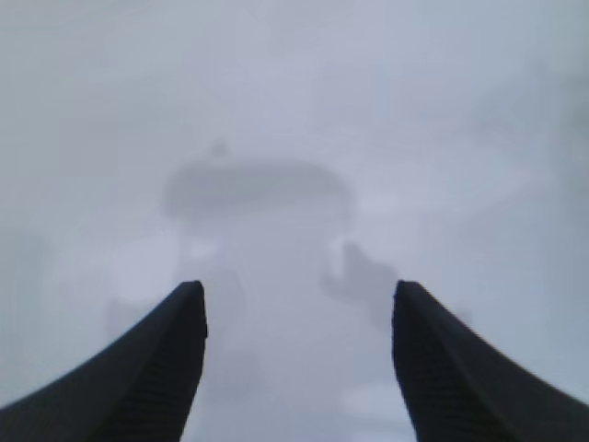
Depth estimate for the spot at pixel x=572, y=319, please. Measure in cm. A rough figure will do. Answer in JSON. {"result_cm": 21}
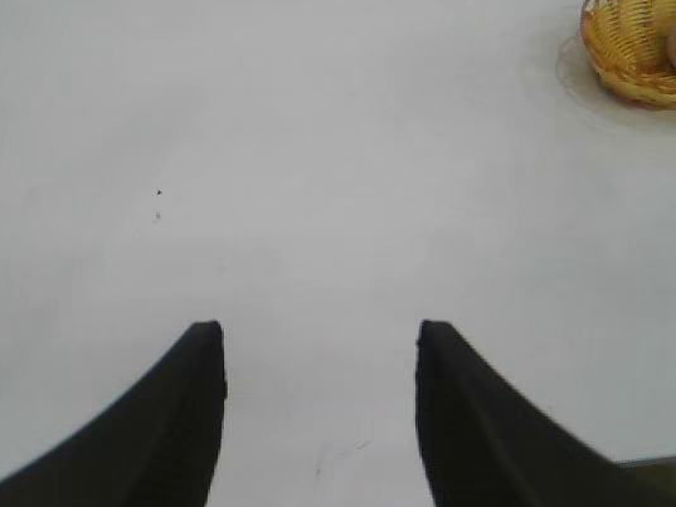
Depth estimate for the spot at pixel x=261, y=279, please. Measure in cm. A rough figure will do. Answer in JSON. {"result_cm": 39}
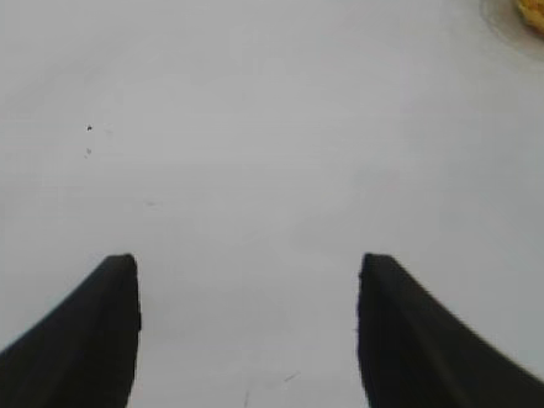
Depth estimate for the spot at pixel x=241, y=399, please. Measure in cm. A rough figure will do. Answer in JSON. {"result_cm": 33}
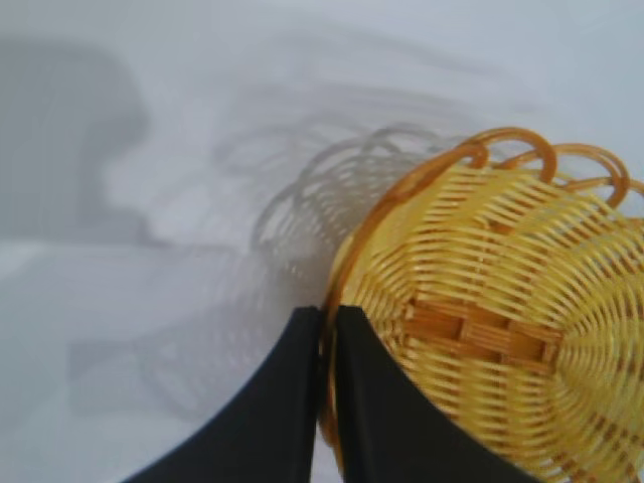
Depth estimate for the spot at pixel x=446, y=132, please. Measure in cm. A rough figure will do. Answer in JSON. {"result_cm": 21}
